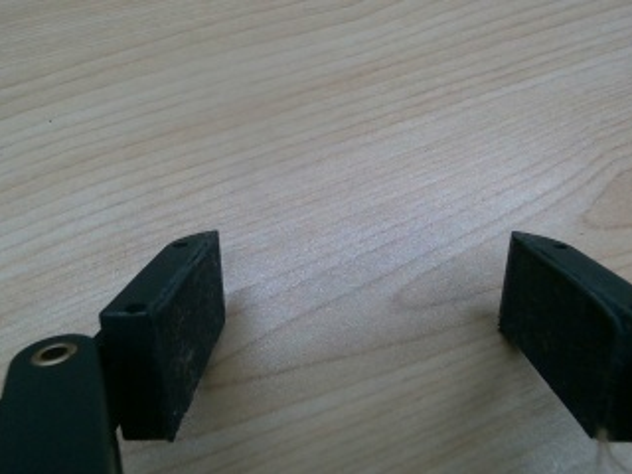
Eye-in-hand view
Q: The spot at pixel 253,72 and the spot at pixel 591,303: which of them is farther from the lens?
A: The spot at pixel 253,72.
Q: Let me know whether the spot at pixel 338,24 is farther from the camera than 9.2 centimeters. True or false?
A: True.
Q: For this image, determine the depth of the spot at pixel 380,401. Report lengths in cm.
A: Roughly 9.8 centimeters.
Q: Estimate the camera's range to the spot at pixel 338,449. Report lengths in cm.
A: Roughly 9.3 centimeters.
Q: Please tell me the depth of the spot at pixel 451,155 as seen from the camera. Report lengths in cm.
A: Roughly 13.2 centimeters.
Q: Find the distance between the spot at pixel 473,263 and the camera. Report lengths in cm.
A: Roughly 11.4 centimeters.
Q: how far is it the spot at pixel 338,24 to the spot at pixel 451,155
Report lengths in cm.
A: Roughly 7.3 centimeters.
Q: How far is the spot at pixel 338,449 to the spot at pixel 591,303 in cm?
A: Roughly 5.9 centimeters.
